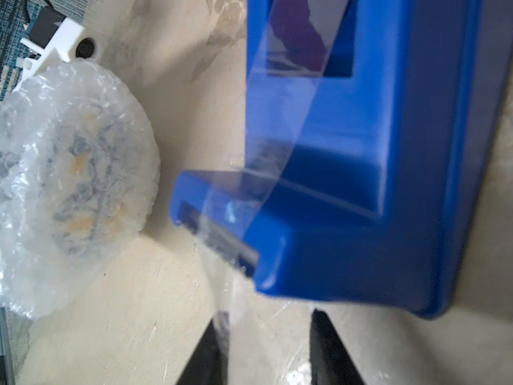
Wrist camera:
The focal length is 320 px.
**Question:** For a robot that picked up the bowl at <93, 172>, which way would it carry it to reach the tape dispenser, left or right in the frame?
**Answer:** Right.

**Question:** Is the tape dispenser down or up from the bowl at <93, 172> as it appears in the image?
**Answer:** Up.

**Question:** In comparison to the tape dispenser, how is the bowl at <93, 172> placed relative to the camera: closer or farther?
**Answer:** Farther.

